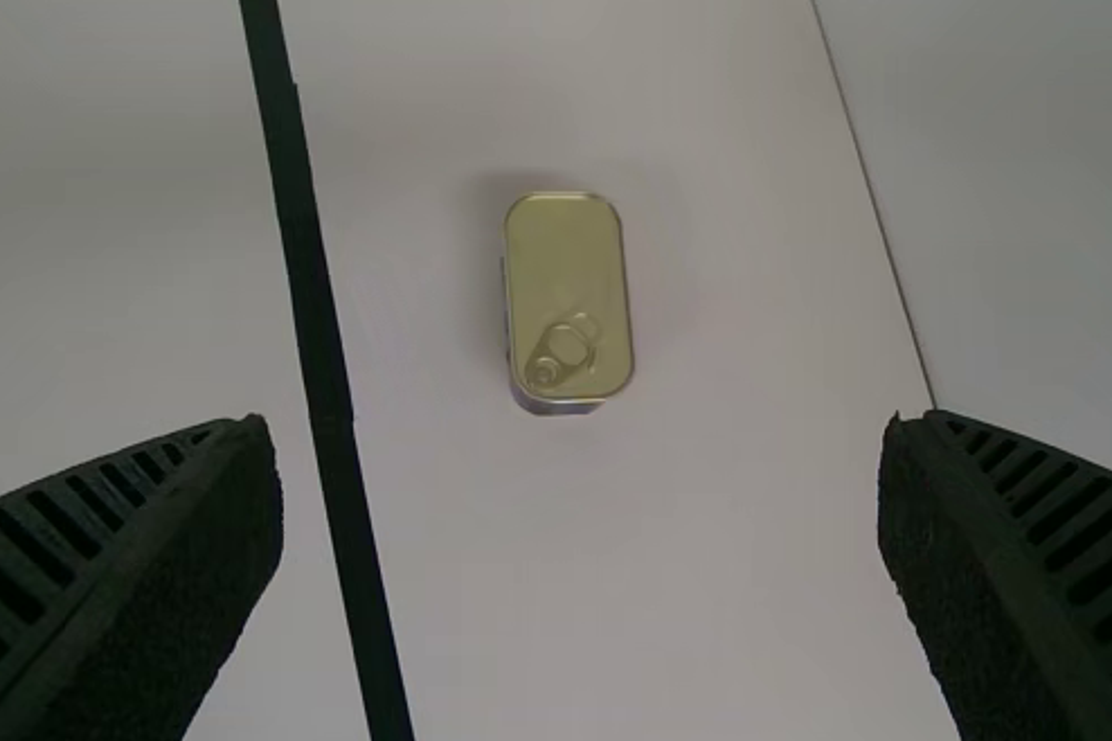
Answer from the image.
Input: Give me the width of the tin at (568, 293), please.
1. 5.7 centimeters
2. 3.2 centimeters
Output: 1
Input: I'm curious how long the tin at (568, 293) is.
1. 10.4 centimeters
2. 1.6 centimeters
3. 3.0 centimeters
4. 5.6 centimeters
Output: 1
Input: The tin at (568, 293) is how far from the camera?
1. 19.1 centimeters
2. 8.9 centimeters
3. 40.7 centimeters
Output: 3
